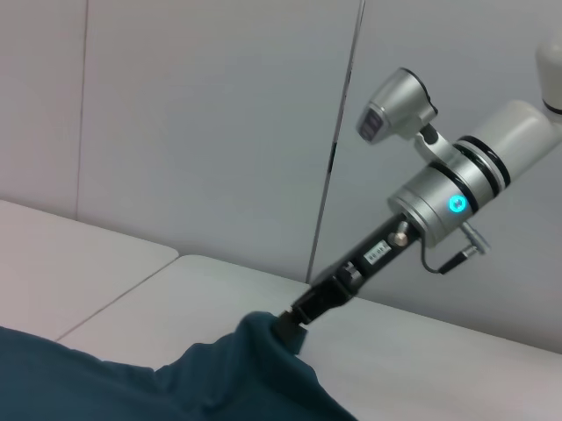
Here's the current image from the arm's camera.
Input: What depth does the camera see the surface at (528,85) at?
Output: roughly 64.4 cm
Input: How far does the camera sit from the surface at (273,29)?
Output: roughly 70.8 cm
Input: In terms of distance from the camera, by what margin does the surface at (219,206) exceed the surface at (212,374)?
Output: roughly 28.0 cm
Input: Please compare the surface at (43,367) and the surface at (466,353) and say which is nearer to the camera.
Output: the surface at (43,367)
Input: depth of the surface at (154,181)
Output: roughly 81.3 cm
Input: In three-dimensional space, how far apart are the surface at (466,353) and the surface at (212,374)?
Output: roughly 32.0 cm
